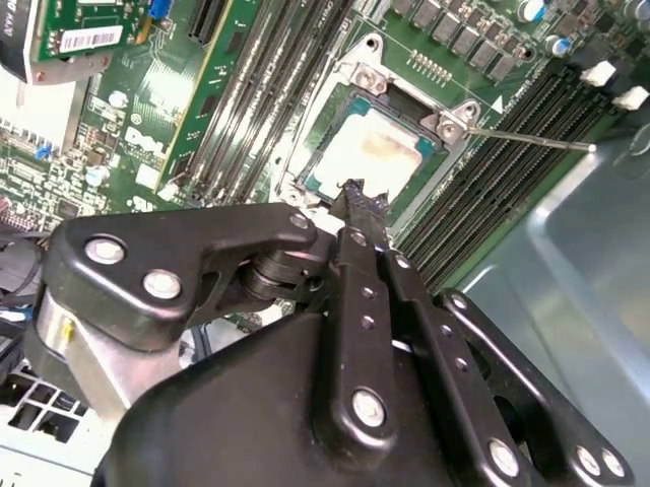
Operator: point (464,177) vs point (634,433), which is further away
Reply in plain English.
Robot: Point (464,177) is further.
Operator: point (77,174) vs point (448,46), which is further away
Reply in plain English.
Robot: Point (77,174) is further.
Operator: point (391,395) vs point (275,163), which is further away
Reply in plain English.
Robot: Point (275,163) is further.
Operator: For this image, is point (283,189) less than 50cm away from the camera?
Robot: yes
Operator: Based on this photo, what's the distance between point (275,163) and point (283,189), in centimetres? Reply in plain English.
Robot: Around 1.4cm, point to point.
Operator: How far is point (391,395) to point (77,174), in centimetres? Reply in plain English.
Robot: Straight line: 21.9cm.
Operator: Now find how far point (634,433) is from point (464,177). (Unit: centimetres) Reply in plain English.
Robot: Roughly 12.6cm in a straight line.
